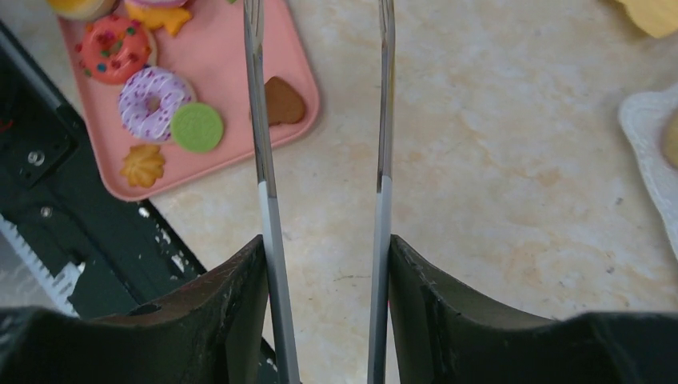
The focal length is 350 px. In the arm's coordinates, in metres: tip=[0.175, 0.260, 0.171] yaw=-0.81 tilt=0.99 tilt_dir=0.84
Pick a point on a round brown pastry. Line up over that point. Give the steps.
Round brown pastry: pixel (142, 170)
Where the gripper would land: (354, 239)
Error right in the image ≈ -0.196 m
Error up in the image ≈ 0.064 m
Image right, in the arm's axes = (cos(yaw), sin(yaw)) = (cos(-0.81), sin(-0.81)) = (0.689, -0.724)
Image up, in the arm's axes = (-sin(yaw), cos(yaw)) = (0.724, 0.689)
Move = error right × image right + error up × image up = -0.196 × (0.689, -0.724) + 0.064 × (0.724, 0.689) = (-0.089, 0.186) m
Target = tip + move = (0.175, 0.260) + (-0.089, 0.186) = (0.086, 0.446) m
Length of the move = √((-0.089)² + 0.186²) = 0.206 m
Lined up already (within 0.02 m)? 0.206 ≥ 0.02, so no
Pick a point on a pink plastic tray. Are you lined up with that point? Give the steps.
Pink plastic tray: pixel (203, 54)
Where the gripper would land: (354, 239)
Error right in the image ≈ -0.144 m
Error up in the image ≈ 0.177 m
Image right, in the arm's axes = (cos(yaw), sin(yaw)) = (cos(-0.81), sin(-0.81)) = (0.689, -0.724)
Image up, in the arm's axes = (-sin(yaw), cos(yaw)) = (0.724, 0.689)
Move = error right × image right + error up × image up = -0.144 × (0.689, -0.724) + 0.177 × (0.724, 0.689) = (0.029, 0.226) m
Target = tip + move = (0.175, 0.260) + (0.029, 0.226) = (0.204, 0.486) m
Length of the move = √(0.029² + 0.226²) = 0.228 m
Lined up (within 0.02 m)? 0.228 ≥ 0.02, so no
